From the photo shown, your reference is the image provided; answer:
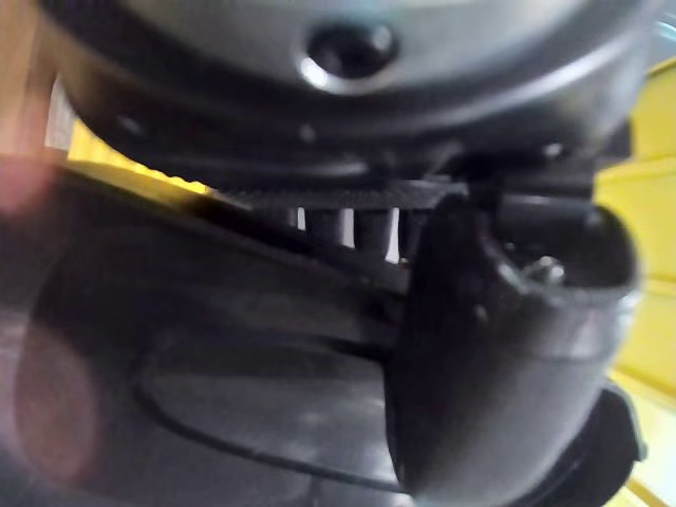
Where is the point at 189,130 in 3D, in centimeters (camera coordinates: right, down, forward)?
(-2.6, -2.2, 5.0)

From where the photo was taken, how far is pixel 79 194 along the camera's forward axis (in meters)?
0.08

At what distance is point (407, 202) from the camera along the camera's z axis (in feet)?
0.23

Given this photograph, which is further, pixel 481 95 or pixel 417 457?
pixel 417 457

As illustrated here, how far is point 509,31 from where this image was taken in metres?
0.04

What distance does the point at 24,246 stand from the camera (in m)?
0.08

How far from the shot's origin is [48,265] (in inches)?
3.28

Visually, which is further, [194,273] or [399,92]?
[194,273]

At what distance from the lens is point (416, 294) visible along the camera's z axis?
0.07 metres

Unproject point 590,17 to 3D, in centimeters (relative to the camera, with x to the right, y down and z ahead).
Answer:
(3.1, -3.3, 4.0)

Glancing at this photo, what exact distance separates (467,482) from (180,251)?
0.283 ft

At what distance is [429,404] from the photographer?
0.07 metres

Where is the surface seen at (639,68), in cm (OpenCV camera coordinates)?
(4.3, -3.1, 4.7)

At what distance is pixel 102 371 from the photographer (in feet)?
0.31

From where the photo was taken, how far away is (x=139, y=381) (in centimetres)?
9.5

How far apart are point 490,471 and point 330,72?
0.251 feet

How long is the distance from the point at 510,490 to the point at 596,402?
11.4cm

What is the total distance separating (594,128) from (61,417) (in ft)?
0.50

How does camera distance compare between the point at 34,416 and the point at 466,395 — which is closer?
the point at 466,395

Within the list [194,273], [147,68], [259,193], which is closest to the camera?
[147,68]

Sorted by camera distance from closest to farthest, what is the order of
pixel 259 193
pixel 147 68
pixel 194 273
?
pixel 147 68, pixel 259 193, pixel 194 273

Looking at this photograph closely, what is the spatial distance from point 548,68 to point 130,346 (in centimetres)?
11.5

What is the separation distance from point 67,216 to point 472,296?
9.7 centimetres
